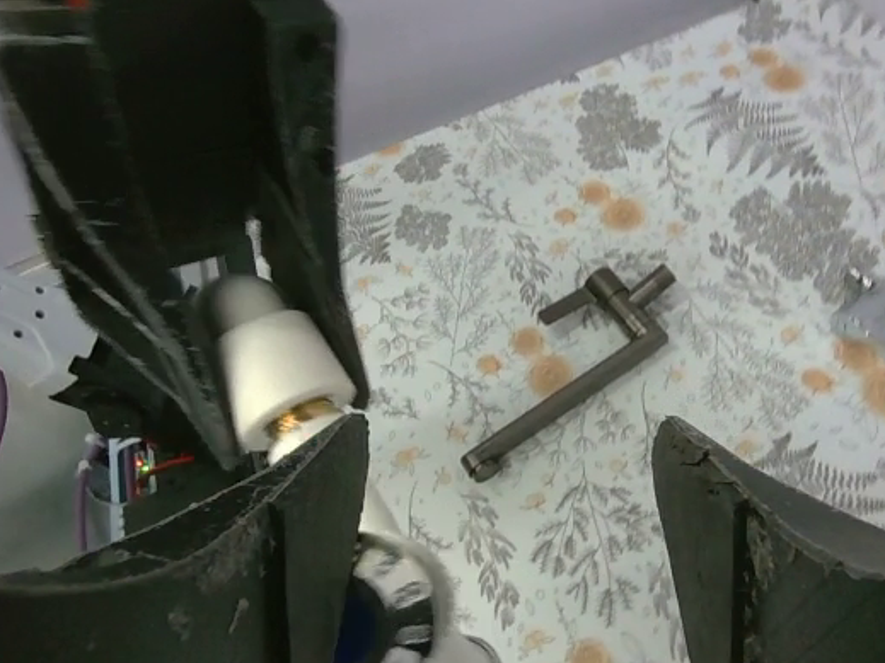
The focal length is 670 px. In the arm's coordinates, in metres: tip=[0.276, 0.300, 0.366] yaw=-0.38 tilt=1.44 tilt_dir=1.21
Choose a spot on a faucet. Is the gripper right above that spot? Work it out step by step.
Faucet: pixel (626, 304)
Going straight down, the gripper lands at: (601, 650)
Error right in the image ≈ 0.043 m
Error up in the image ≈ 0.258 m
Image right, in the arm's axes = (cos(yaw), sin(yaw)) = (cos(-0.38), sin(-0.38)) = (0.929, -0.371)
Image up, in the arm's axes = (-sin(yaw), cos(yaw)) = (0.371, 0.929)
Move = error right * image right + error up * image up = 0.043 * (0.929, -0.371) + 0.258 * (0.371, 0.929) = (0.136, 0.224) m
New position = tip + move = (0.276, 0.300) + (0.136, 0.224) = (0.412, 0.524) m
Distance to move = sqrt(0.136^2 + 0.224^2) = 0.262 m
Lined up (within 0.02 m)? 0.262 >= 0.02, so no
